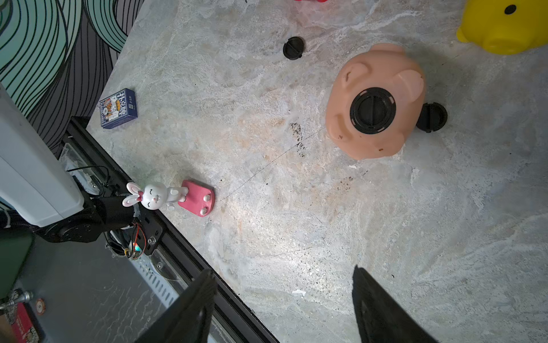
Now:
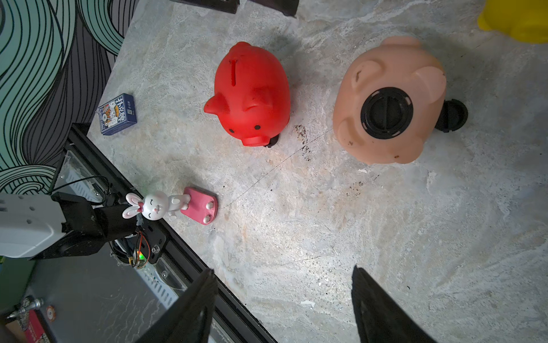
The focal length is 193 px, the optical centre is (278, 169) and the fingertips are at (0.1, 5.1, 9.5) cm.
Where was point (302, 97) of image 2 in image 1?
[298, 97]
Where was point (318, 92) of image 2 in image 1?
[312, 93]
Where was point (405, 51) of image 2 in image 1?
[390, 56]
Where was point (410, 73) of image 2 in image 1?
[393, 75]
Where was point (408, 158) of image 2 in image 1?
[390, 150]
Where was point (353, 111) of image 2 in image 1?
[343, 108]
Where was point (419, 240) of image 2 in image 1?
[403, 232]
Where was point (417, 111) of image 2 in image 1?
[400, 109]
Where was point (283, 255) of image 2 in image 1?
[277, 246]
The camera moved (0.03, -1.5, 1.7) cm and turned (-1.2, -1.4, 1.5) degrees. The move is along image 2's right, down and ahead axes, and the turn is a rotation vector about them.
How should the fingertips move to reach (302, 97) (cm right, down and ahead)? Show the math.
Same point in image 1: (298, 97)
Lens distortion: small
With the camera's turn undone = (298, 97) rotated by (1.2, 1.4, -1.5) degrees = (301, 92)
Parallax in y = 92 - 97 = -5 px, too small to triangulate
Estimated depth ≈ 30.3 cm
Right of the camera ≈ 3.7 cm
Down from the camera ≈ -10.6 cm
Offset = (right, down, depth) - fingertips = (3.7, -10.6, 30.3) - (0.1, 5.1, 9.5) = (3.6, -15.7, 20.8) cm
Between the fingers? no
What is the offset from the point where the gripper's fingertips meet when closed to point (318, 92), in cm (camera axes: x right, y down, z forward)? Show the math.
Same point in image 1: (312, 93)
Lens distortion: small
With the camera's turn undone = (312, 93) rotated by (1.2, 1.4, -1.5) degrees = (315, 87)
Parallax in y = 87 - 92 = -5 px, too small to triangulate
Estimated depth ≈ 29.6 cm
Right of the camera ≈ 6.0 cm
Down from the camera ≈ -10.9 cm
Offset = (right, down, depth) - fingertips = (6.0, -10.9, 29.6) - (0.1, 5.1, 9.5) = (5.9, -16.0, 20.1) cm
Between the fingers? no
